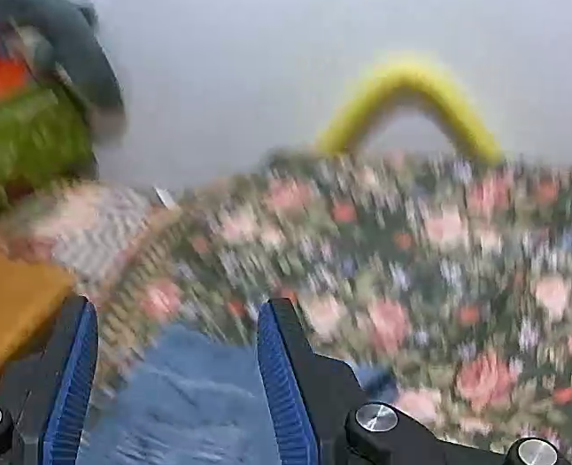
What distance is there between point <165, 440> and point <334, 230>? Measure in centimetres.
33.6 centimetres

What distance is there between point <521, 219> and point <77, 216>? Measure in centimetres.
75.9 centimetres

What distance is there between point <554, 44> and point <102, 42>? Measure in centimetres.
129.7 centimetres

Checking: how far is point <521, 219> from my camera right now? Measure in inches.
23.8 inches

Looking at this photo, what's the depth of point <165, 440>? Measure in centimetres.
42.4 centimetres

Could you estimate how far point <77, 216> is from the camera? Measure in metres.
0.967 metres

